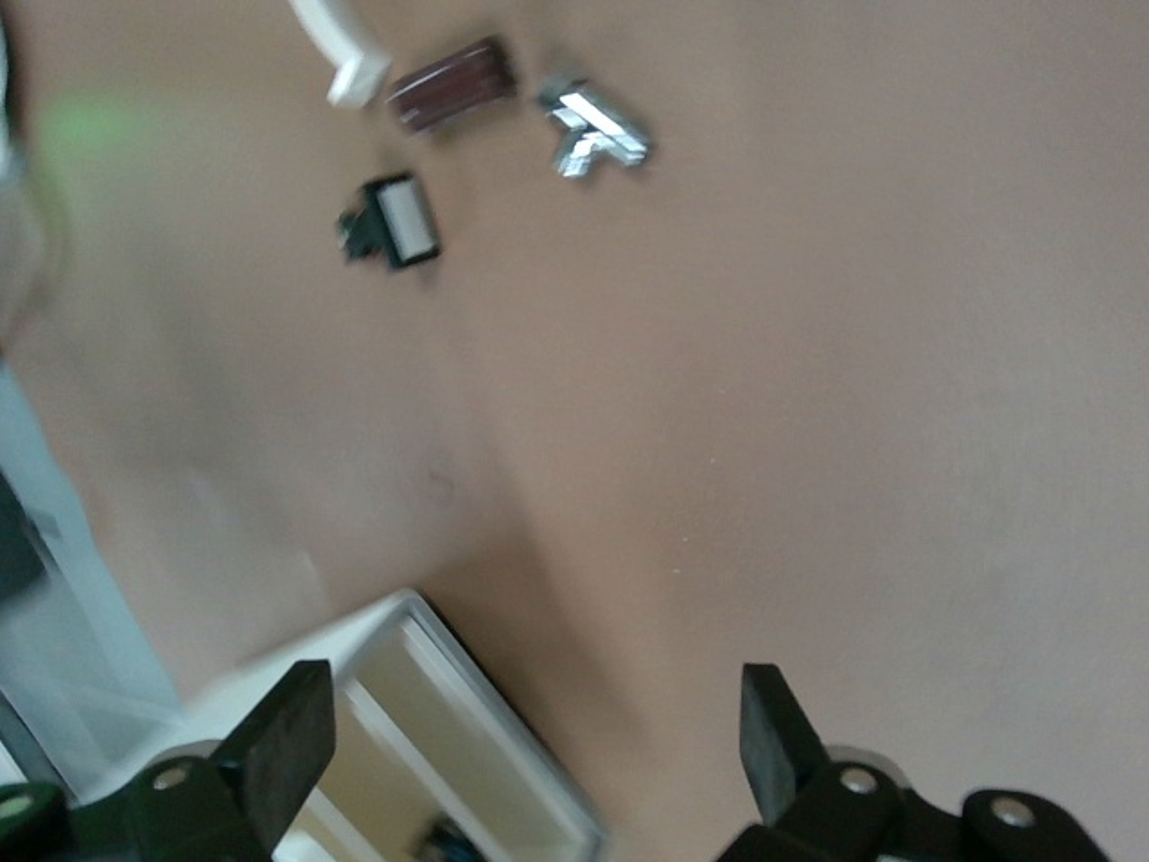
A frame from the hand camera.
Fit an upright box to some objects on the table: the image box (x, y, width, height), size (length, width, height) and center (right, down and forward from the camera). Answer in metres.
1. dark brown block: [388, 36, 129, 95], [0.064, 0.027, 0.026], [-0.058, -0.173, 0.352] m

